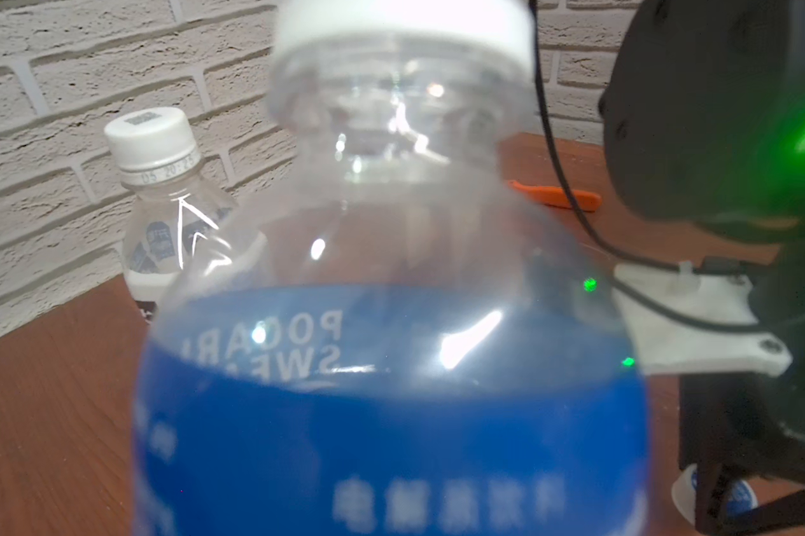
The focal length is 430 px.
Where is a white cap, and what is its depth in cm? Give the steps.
Position in the image: (153, 146)
Edge pixels: (114, 158), (191, 130)
Size in pixels = sqrt((191 - 114)^2 + (158 - 130)^2) = 82 px
Real size: about 3.0 cm
Distance from the camera = focal length * real size / size in pixels = 430 * 3.0 / 82 = 15.7 cm
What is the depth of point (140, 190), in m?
0.171
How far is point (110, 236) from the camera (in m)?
0.534
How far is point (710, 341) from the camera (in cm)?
13.2
